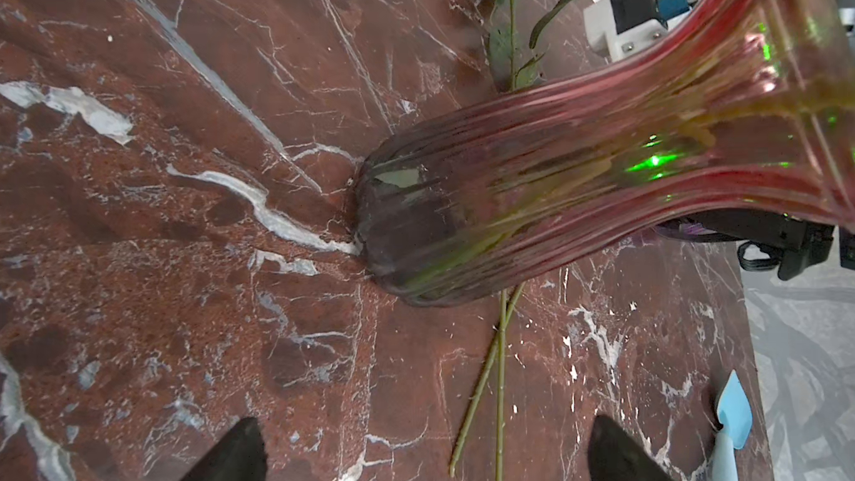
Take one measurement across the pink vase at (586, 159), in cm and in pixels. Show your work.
Real span ≈ 19.6 cm
Opposite edges: (361, 240), (854, 64)
Span in the image = √((854 − 361)² + (240 − 64)²) = 523 px
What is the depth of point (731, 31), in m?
0.115
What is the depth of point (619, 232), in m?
0.170
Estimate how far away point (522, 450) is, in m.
0.300
